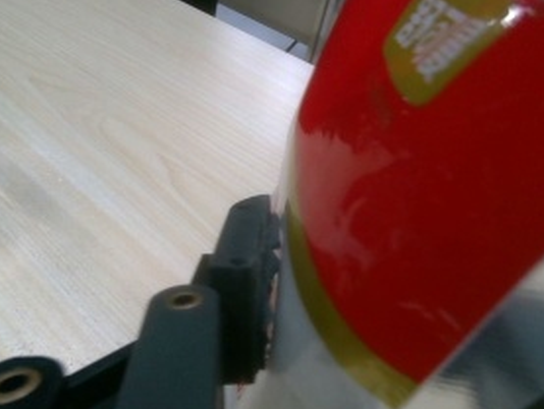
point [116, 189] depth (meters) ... 0.282
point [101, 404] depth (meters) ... 0.068
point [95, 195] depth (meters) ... 0.272
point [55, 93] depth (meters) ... 0.363
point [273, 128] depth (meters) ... 0.407
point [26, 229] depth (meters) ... 0.237
